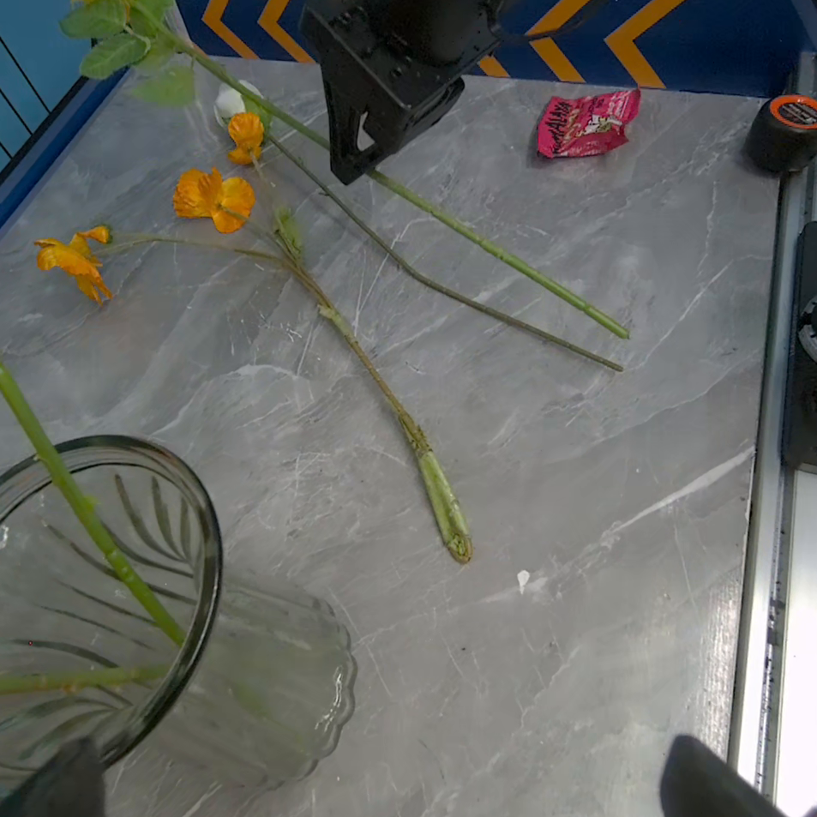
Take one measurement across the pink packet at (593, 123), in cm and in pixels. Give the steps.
True size ≈ 7.9 cm
Edge pixels: (537, 130), (631, 120)
Size in the image = √((631 - 537)² + (130 - 120)²) = 95 px
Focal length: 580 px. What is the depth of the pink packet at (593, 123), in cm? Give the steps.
Distance from the camera = focal length · true size / size in the image = 580 · 7.9 / 95 = 48.2 cm
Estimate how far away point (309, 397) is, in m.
0.450
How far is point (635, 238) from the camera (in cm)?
47.2
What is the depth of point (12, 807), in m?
0.074
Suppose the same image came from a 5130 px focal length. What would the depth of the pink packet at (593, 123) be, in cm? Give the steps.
Distance from the camera = focal length · true size / size in the image = 5130 · 7.9 / 95 = 426.6 cm
